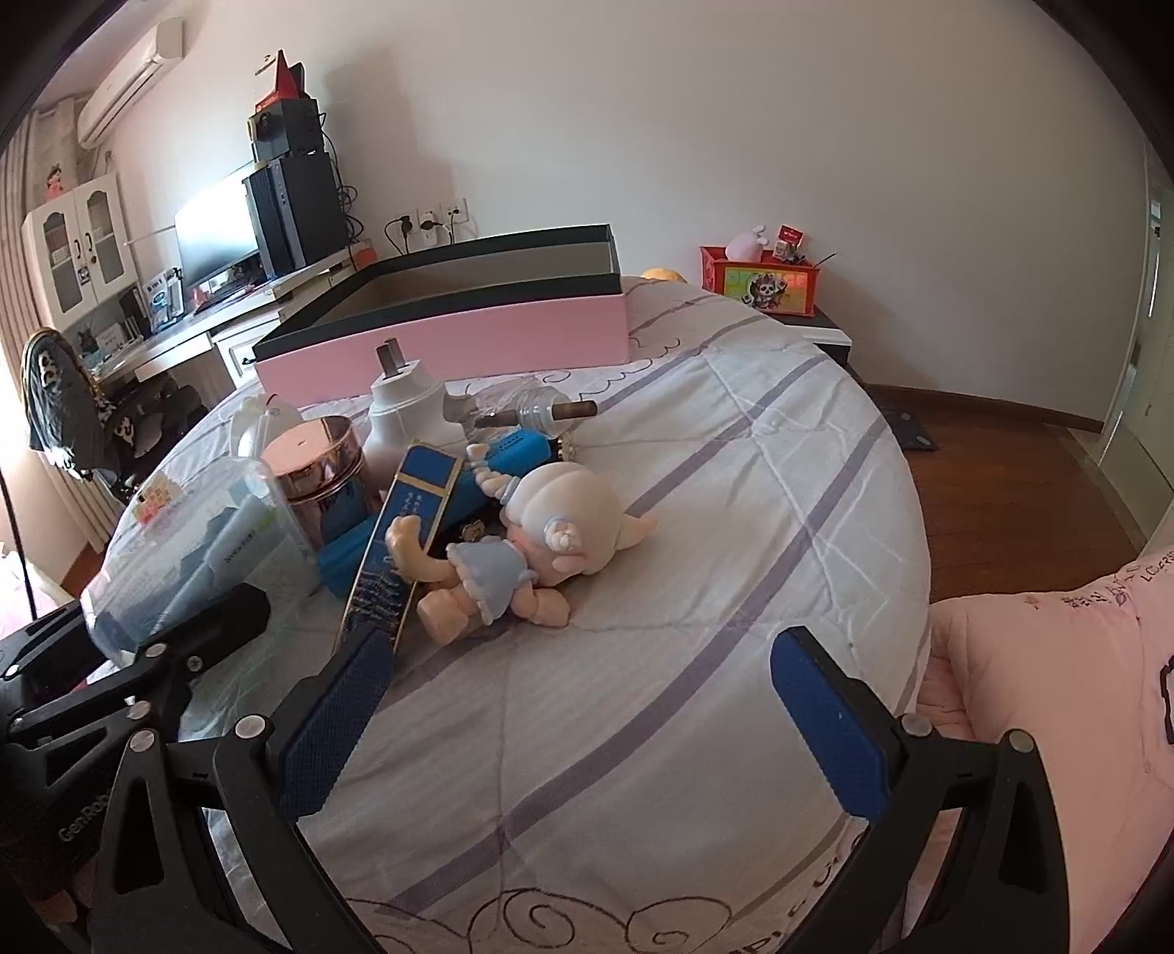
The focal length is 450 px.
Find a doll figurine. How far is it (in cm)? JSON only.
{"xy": [564, 518], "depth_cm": 13.5}
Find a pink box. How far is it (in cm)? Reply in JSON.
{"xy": [523, 303], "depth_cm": 25.3}
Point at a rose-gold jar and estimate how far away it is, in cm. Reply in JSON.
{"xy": [320, 465], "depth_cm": 14.5}
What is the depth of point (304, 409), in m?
0.294
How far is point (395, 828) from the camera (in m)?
0.092
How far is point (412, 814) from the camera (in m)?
0.096
